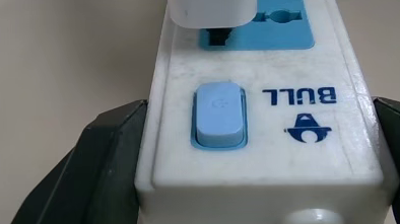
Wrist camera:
The real width of the switch near (220, 112) is roughly 0.012m.
The distance between the lens and the switch near (220, 112) is 0.091m.
